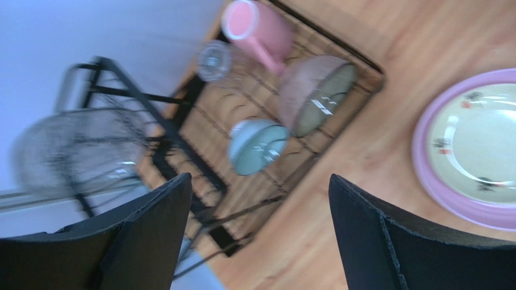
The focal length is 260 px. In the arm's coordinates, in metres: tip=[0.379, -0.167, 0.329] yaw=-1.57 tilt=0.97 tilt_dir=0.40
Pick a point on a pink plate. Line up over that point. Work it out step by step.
Pink plate: at (493, 216)
Going straight down, the gripper lands at: (356, 158)
Gap right in the picture ≈ 0.173 m
Gap up in the picture ≈ -0.068 m
Picture right, in the arm's axes = (cos(yaw), sin(yaw)) = (cos(-1.57), sin(-1.57)) = (0.001, -1.000)
Picture up, in the arm's axes = (-sin(yaw), cos(yaw)) = (1.000, 0.001)
Move = gap right * picture right + gap up * picture up = 0.173 * (0.001, -1.000) + (-0.068) * (1.000, 0.001) = (-0.068, -0.173) m
Goal = tip + move = (0.379, -0.167) + (-0.068, -0.173) = (0.311, -0.340) m
Distance to move = sqrt((-0.068)^2 + (-0.173)^2) = 0.186 m
Lined up before moving (within 0.02 m)? 0.186 >= 0.02, so no
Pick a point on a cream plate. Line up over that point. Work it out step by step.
Cream plate: at (472, 133)
Going straight down, the gripper lands at: (356, 158)
Gap right in the picture ≈ 0.150 m
Gap up in the picture ≈ 0.039 m
Picture right, in the arm's axes = (cos(yaw), sin(yaw)) = (cos(-1.57), sin(-1.57)) = (0.001, -1.000)
Picture up, in the arm's axes = (-sin(yaw), cos(yaw)) = (1.000, 0.001)
Move = gap right * picture right + gap up * picture up = 0.150 * (0.001, -1.000) + 0.039 * (1.000, 0.001) = (0.039, -0.150) m
Goal = tip + move = (0.379, -0.167) + (0.039, -0.150) = (0.418, -0.317) m
Distance to move = sqrt(0.039^2 + (-0.150)^2) = 0.155 m
Lined up before moving (within 0.02 m)? 0.155 >= 0.02, so no
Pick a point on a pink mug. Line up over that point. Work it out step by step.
Pink mug: at (256, 29)
Going straight down, the gripper lands at: (356, 158)
Gap right in the picture ≈ -0.117 m
Gap up in the picture ≈ 0.184 m
Picture right, in the arm's axes = (cos(yaw), sin(yaw)) = (cos(-1.57), sin(-1.57)) = (0.001, -1.000)
Picture up, in the arm's axes = (-sin(yaw), cos(yaw)) = (1.000, 0.001)
Move = gap right * picture right + gap up * picture up = -0.117 * (0.001, -1.000) + 0.184 * (1.000, 0.001) = (0.184, 0.117) m
Goal = tip + move = (0.379, -0.167) + (0.184, 0.117) = (0.563, -0.050) m
Distance to move = sqrt(0.184^2 + 0.117^2) = 0.218 m
Lined up before moving (within 0.02 m)? 0.218 >= 0.02, so no
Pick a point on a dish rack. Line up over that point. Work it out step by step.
Dish rack: at (237, 200)
Going straight down, the gripper lands at: (356, 158)
Gap right in the picture ≈ -0.236 m
Gap up in the picture ≈ -0.098 m
Picture right, in the arm's axes = (cos(yaw), sin(yaw)) = (cos(-1.57), sin(-1.57)) = (0.001, -1.000)
Picture up, in the arm's axes = (-sin(yaw), cos(yaw)) = (1.000, 0.001)
Move = gap right * picture right + gap up * picture up = -0.236 * (0.001, -1.000) + (-0.098) * (1.000, 0.001) = (-0.098, 0.236) m
Goal = tip + move = (0.379, -0.167) + (-0.098, 0.236) = (0.281, 0.069) m
Distance to move = sqrt((-0.098)^2 + 0.236^2) = 0.256 m
Lined up before moving (within 0.02 m)? 0.256 >= 0.02, so no
